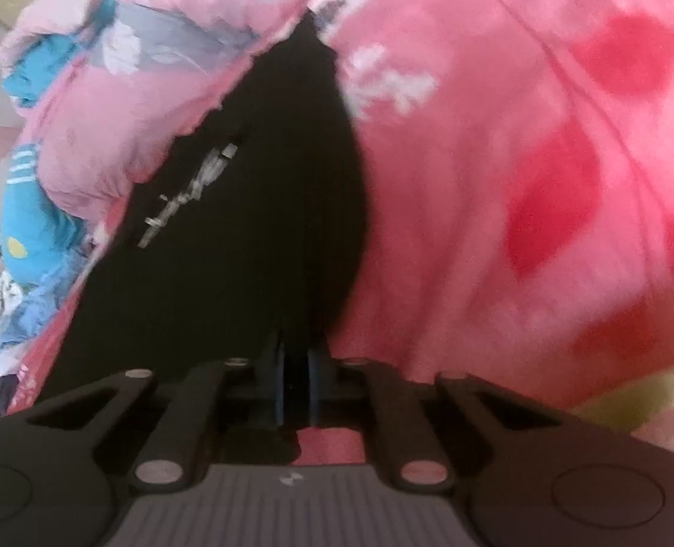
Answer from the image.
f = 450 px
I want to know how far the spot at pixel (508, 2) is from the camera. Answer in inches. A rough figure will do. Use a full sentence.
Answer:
The spot at pixel (508, 2) appears at a camera distance of 8 inches.
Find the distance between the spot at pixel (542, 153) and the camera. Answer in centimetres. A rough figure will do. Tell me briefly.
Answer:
The depth of the spot at pixel (542, 153) is 15 centimetres.
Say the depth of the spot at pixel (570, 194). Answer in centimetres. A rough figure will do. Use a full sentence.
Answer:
The spot at pixel (570, 194) appears at a camera distance of 14 centimetres.
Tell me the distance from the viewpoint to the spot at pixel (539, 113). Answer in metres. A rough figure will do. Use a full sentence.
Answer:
The spot at pixel (539, 113) lies at roughly 0.16 metres from the camera.
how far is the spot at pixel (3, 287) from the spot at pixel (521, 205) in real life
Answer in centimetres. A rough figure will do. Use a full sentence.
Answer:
The vector from the spot at pixel (521, 205) to the spot at pixel (3, 287) has a length of 132 centimetres.
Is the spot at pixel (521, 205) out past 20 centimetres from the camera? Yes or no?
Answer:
no
